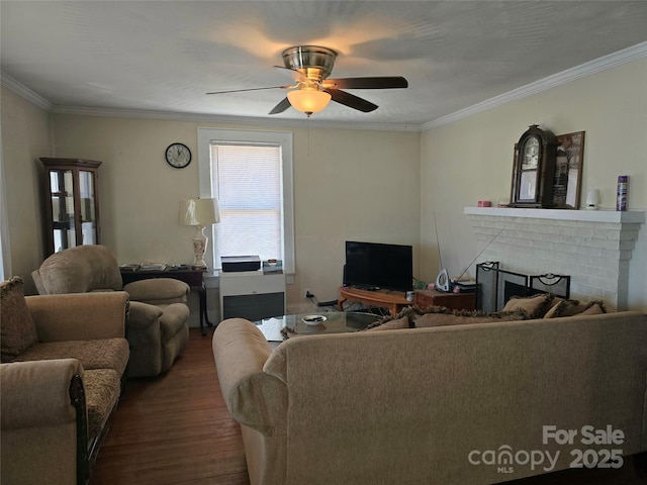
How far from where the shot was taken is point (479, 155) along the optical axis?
427 centimetres

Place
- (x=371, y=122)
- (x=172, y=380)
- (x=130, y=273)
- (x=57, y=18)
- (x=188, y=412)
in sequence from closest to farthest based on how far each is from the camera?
(x=57, y=18), (x=188, y=412), (x=172, y=380), (x=130, y=273), (x=371, y=122)

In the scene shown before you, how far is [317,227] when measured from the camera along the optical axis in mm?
5137

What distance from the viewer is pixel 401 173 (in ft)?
17.6

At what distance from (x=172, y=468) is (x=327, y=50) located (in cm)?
249

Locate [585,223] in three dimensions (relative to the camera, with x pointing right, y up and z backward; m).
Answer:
(1.84, 0.13, -3.00)

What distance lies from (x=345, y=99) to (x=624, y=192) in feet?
6.29

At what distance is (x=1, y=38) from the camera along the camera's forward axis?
96.3 inches

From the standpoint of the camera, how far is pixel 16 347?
2398 mm

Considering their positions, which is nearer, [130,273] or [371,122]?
[130,273]

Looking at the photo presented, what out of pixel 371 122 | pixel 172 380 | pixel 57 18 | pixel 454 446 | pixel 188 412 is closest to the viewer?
pixel 454 446

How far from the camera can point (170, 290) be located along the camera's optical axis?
3.97 m

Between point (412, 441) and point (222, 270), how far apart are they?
3232mm

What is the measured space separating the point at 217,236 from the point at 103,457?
2829mm

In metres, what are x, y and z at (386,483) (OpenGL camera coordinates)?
(0.27, -1.02, -1.81)

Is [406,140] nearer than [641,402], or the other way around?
[641,402]

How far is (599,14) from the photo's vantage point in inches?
85.7

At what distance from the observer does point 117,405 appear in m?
2.89

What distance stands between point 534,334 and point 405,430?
0.69 meters

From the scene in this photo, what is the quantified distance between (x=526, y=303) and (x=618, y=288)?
1.06 meters

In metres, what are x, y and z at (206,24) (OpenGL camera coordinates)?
(-0.62, 1.15, -2.26)

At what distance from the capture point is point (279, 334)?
10.2 ft

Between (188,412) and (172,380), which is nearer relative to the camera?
(188,412)
